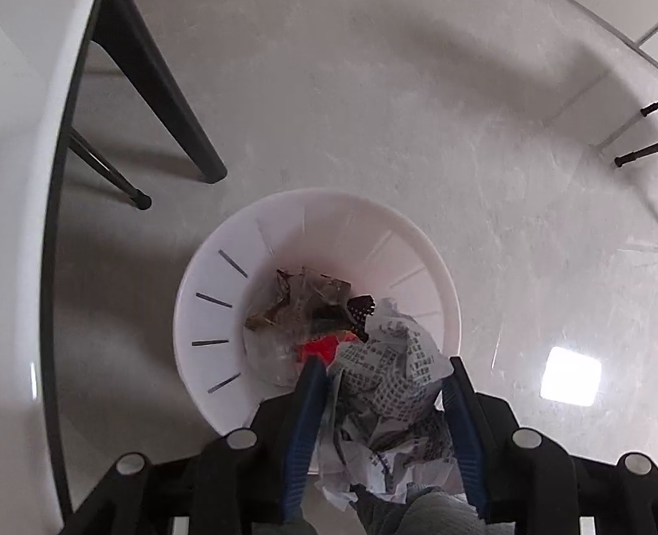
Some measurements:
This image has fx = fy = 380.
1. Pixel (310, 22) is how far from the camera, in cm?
About 99.8 cm.
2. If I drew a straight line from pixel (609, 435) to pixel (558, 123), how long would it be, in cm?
About 101.8 cm.
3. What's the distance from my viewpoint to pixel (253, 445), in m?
About 0.076 m.
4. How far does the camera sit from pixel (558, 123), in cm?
About 99.4 cm.
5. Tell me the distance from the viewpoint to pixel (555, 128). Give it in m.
About 0.988 m.
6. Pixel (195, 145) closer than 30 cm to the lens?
No.
